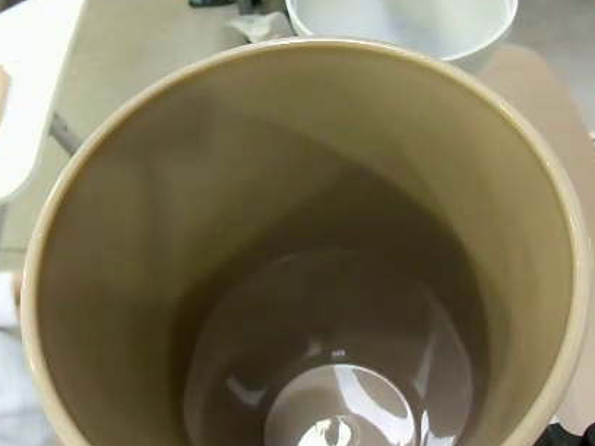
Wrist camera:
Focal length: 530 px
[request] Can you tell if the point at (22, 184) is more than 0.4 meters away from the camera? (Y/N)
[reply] Y
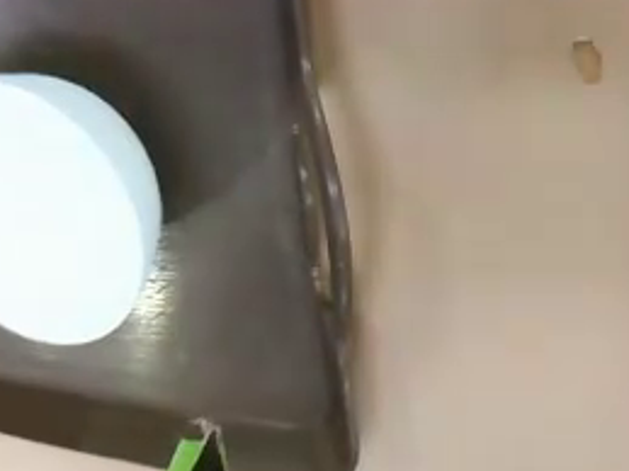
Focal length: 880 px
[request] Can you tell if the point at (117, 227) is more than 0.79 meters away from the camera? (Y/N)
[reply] N
